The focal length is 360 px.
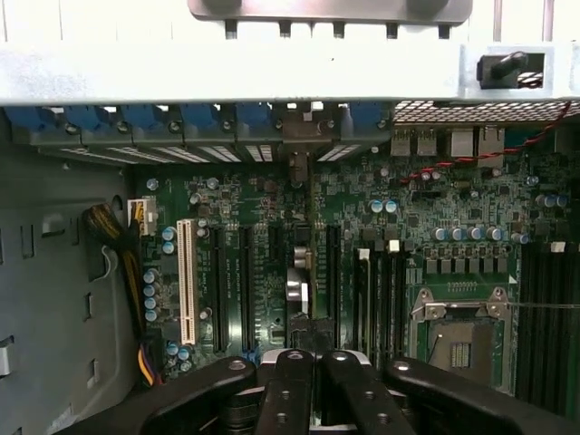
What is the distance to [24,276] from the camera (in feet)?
0.481

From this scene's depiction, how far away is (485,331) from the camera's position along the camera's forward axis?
26.2cm

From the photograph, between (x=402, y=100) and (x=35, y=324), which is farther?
(x=35, y=324)

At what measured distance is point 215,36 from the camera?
0.848 feet

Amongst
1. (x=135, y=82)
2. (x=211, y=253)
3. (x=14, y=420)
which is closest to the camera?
(x=135, y=82)

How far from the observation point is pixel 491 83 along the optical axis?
102mm

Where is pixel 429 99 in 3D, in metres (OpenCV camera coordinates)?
(0.040, -0.035, 0.102)

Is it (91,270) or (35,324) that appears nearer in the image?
(35,324)

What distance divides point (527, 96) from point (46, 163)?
0.189 meters

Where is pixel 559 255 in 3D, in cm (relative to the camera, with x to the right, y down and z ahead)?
(19.7, 2.4, 25.7)

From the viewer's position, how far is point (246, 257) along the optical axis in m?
0.251

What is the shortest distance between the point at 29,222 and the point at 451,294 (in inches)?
10.23

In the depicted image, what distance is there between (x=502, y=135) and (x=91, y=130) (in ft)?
0.749

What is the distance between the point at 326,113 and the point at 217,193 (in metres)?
0.130

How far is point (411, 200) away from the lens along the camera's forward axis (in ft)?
0.832

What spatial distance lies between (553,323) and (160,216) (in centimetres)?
29.7

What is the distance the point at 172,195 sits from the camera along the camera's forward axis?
249mm

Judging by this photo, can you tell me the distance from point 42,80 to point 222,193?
15.5 cm

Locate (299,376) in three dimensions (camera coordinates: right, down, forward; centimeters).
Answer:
(0.3, 4.2, 9.6)

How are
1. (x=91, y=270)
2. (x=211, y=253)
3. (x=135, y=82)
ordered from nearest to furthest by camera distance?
(x=135, y=82) → (x=91, y=270) → (x=211, y=253)

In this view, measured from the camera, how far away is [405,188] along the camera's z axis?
253 millimetres

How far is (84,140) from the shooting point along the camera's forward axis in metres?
0.139

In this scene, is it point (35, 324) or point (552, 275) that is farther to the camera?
point (552, 275)
